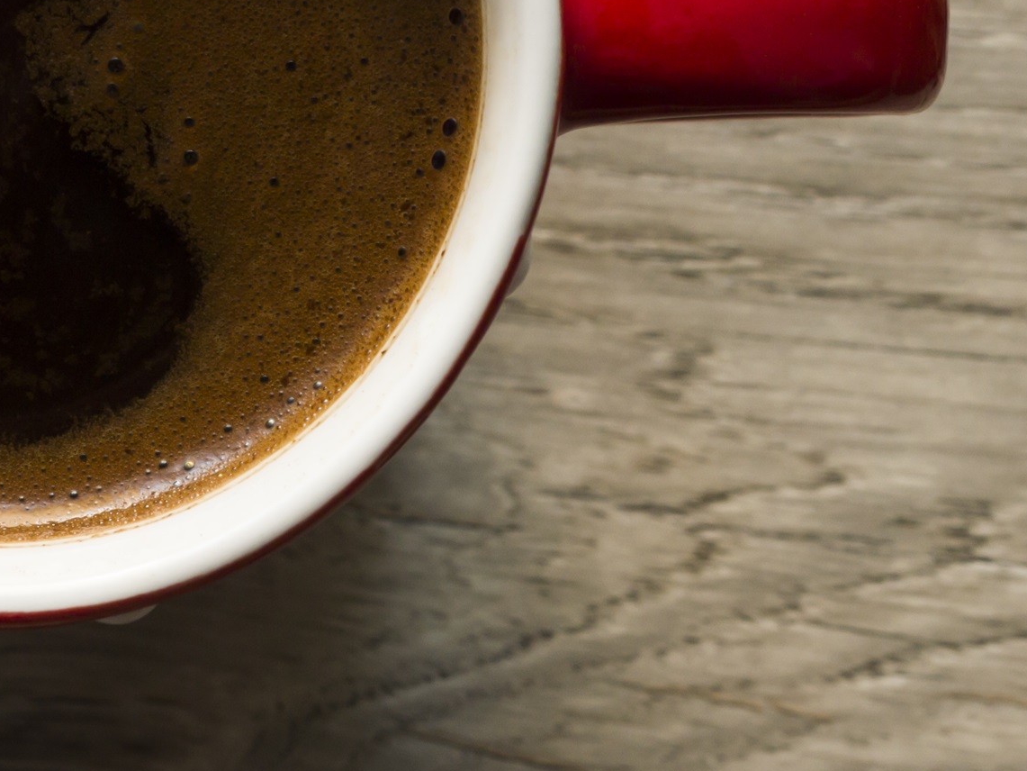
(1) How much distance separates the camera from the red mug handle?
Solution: 211 millimeters
